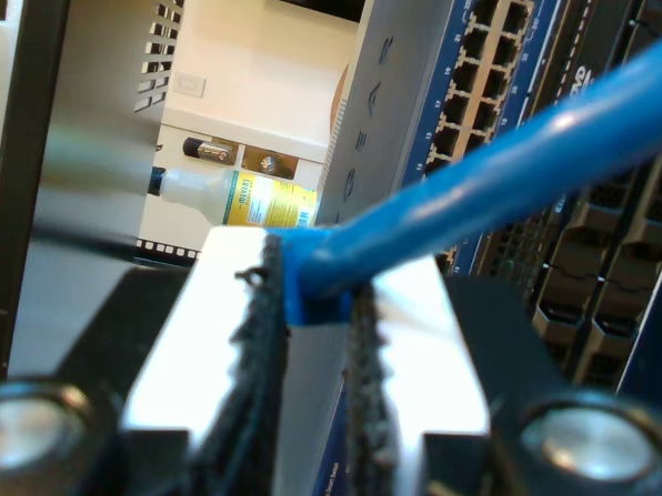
Compute the depth of the blue network switch at (x=495, y=62) in camera coordinates. Answer: ~29.4 cm
Tell me how far into the scene the yellow-labelled bottle at (x=239, y=195) sits, measured from the camera. Answer: ~78.7 cm
which of the spot at (x=595, y=31) and the spot at (x=260, y=43) does the camera see from farther away Answer: the spot at (x=260, y=43)
Does the spot at (x=237, y=34) lie farther from the camera than the spot at (x=639, y=9)? Answer: yes
